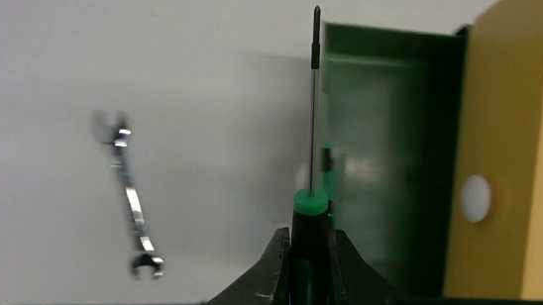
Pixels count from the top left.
- Which image half, left or right, should the arm drop a lid in so it is on the other side from the wrench near (114,136)?
- right
- Want the dark green container near (389,81) farther from the image centre? Push it from which side, left or right?
- left
- If I rotate the picture 90 degrees clockwise, is the gripper below or above the wrench near (114,136)?
- below
